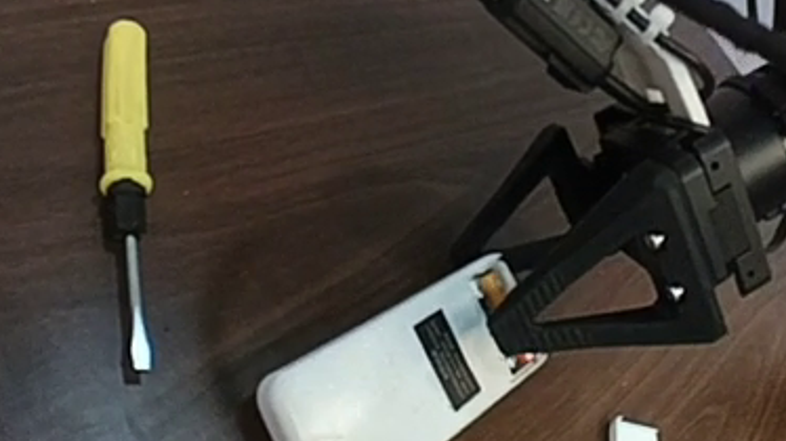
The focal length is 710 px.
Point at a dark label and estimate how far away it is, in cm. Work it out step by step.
Position in the image: (459, 381)
Edges: (426, 317), (468, 400)
Size in the image = √((468 − 426)² + (400 − 317)²) = 93 px
Actual size ≈ 3.6 cm
Depth = focal length × actual size ÷ size in the image = 710 × 3.6 ÷ 93 = 27.5 cm
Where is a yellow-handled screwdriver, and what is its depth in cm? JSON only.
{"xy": [127, 181], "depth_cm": 22.5}
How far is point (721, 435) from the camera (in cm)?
36.2
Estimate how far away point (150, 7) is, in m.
0.295
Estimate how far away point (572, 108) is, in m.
0.467
